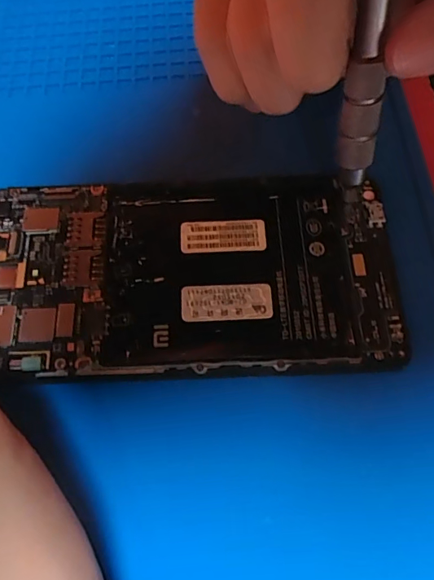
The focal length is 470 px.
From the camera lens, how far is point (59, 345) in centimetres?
15.0

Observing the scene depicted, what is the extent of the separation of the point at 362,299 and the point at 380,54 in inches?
3.03

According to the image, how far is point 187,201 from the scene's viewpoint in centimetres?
17.3

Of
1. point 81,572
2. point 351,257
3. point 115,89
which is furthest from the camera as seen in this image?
point 115,89

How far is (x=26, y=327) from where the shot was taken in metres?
0.152

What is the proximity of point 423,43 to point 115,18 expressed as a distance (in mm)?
164

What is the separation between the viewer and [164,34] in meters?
0.213

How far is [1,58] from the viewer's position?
0.687 ft

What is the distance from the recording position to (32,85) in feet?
0.663

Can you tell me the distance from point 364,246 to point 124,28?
6.00 inches

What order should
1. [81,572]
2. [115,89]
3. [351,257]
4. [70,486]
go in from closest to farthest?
[81,572] → [70,486] → [351,257] → [115,89]

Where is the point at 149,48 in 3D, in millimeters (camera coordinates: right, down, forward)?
(-31, -111, 209)

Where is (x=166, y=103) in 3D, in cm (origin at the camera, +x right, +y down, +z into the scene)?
(-2.2, -8.0, 19.7)

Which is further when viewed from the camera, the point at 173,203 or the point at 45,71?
the point at 45,71

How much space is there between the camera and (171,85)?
0.200 meters

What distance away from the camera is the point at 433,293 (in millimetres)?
162

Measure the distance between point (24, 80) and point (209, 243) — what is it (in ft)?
0.395

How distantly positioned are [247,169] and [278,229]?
0.095 ft

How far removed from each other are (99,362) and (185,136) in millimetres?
98

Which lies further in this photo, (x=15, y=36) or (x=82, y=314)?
(x=15, y=36)

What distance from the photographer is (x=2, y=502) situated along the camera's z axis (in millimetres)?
97

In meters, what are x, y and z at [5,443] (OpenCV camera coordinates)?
(-0.047, 0.034, 0.104)

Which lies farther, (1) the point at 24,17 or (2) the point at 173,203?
(1) the point at 24,17
